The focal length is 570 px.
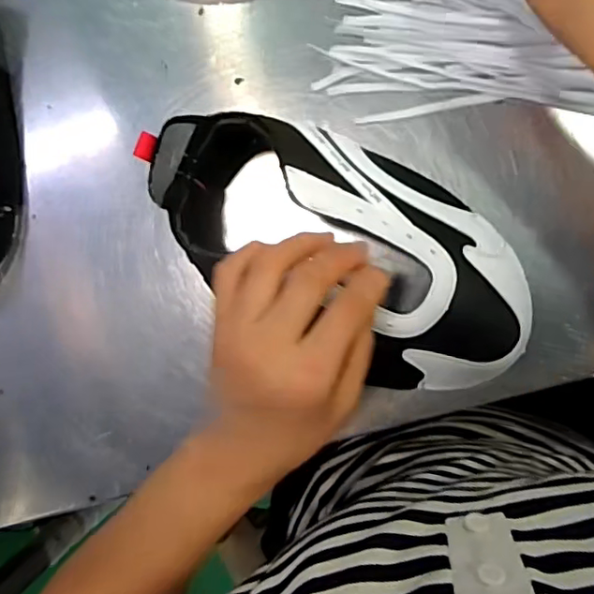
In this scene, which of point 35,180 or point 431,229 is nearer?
point 431,229

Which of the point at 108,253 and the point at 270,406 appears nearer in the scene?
the point at 270,406

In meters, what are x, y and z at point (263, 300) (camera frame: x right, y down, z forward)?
(-0.016, 0.002, 0.282)

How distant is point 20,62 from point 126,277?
19.4 cm

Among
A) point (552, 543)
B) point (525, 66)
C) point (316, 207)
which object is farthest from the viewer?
point (525, 66)

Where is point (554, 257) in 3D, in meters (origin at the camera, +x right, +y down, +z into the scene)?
(0.182, -0.028, 0.408)

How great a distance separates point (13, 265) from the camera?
0.452 m

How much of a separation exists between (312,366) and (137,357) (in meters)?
0.230

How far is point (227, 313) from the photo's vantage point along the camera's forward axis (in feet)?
0.959

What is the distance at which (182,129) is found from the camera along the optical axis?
0.346 m

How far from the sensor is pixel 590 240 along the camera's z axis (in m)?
0.402

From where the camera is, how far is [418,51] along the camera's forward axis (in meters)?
0.399

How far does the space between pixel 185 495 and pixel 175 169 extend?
192mm

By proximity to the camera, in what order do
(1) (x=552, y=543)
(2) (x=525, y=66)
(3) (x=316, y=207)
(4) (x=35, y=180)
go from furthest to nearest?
(4) (x=35, y=180) → (2) (x=525, y=66) → (3) (x=316, y=207) → (1) (x=552, y=543)

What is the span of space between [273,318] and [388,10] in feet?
0.839

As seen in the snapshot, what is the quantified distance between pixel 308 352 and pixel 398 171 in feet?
0.617

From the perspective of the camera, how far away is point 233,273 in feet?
0.955

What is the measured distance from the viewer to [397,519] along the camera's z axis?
28.6 cm

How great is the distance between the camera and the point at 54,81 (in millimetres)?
445

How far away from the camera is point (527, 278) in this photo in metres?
0.412

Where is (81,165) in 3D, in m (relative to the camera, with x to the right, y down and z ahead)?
(-0.165, -0.101, 0.437)

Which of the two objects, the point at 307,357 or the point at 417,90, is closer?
the point at 307,357

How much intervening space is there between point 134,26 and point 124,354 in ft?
0.830
